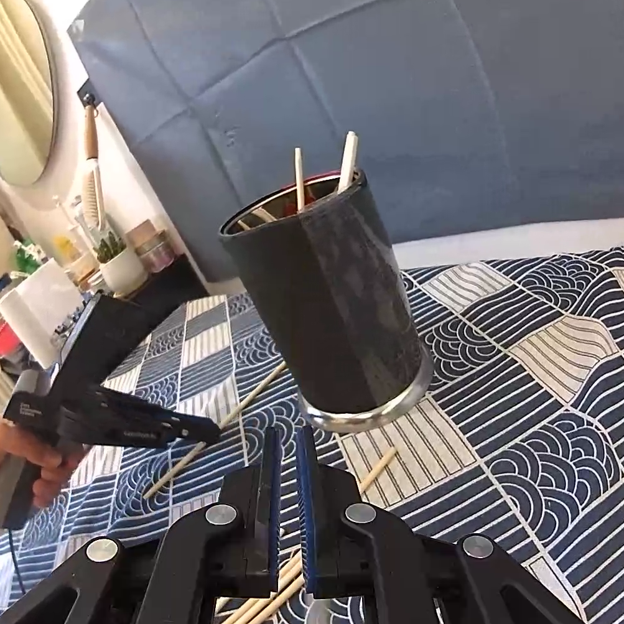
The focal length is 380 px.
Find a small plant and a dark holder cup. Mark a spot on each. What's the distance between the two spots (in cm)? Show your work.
Small plant: at (112, 244), depth ≈ 65.5 cm
Dark holder cup: at (320, 274), depth ≈ 21.6 cm
Offset in the image plane ≈ 37.0 cm
Depth offset = 65.5 − 21.6 = 43.9 cm
Straight-line distance = √(offset in the image plane² + depth offset²) = √(37.0² + 43.9²) = 57.4 cm
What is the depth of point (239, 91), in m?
0.438
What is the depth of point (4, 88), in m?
0.658
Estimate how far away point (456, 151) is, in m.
0.366
